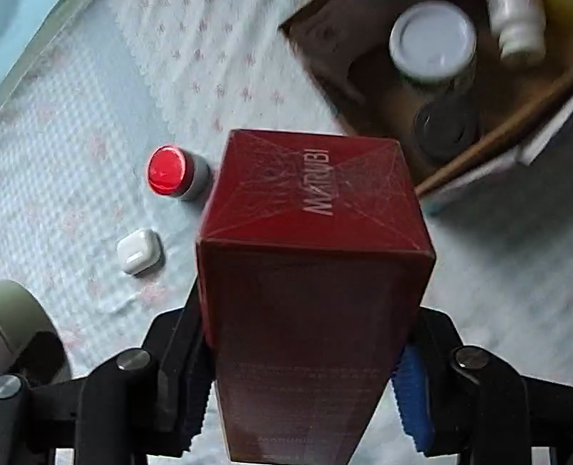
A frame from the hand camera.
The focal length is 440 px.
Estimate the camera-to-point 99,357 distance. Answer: ~507mm
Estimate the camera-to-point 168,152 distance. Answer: ~434mm
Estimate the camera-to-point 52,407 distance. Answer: ~72mm
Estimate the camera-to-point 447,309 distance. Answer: ~336mm
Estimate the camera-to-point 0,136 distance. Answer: ~668mm
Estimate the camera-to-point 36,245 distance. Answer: ~587mm
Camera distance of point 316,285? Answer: ~80mm
